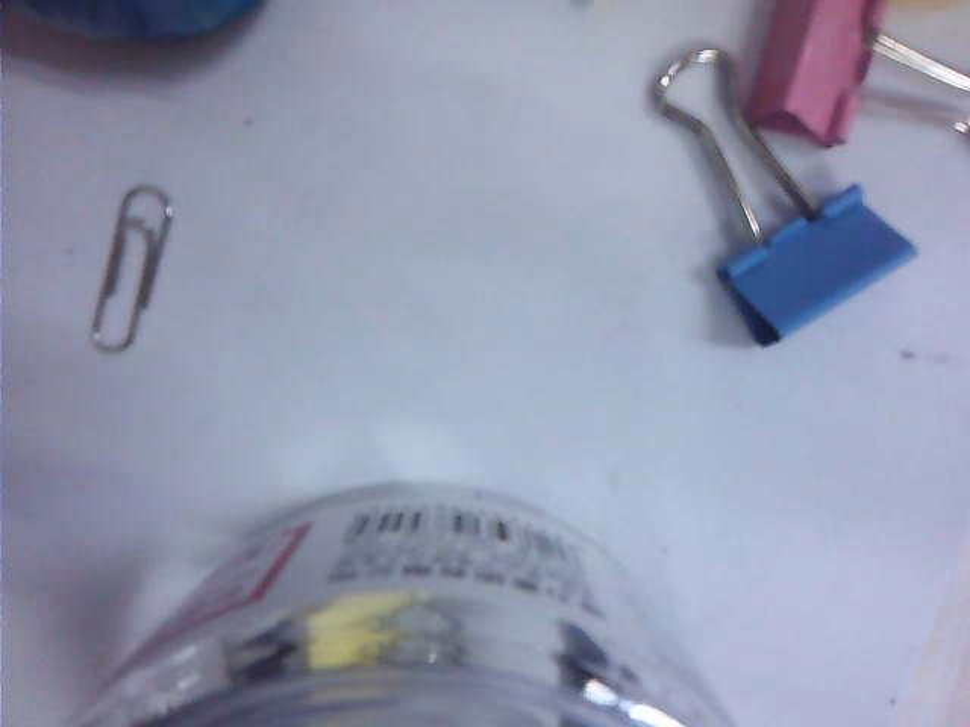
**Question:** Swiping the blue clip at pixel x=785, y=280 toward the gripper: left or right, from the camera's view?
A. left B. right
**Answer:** A

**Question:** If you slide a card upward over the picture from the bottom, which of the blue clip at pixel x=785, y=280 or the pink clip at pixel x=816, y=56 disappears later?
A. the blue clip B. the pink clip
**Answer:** B

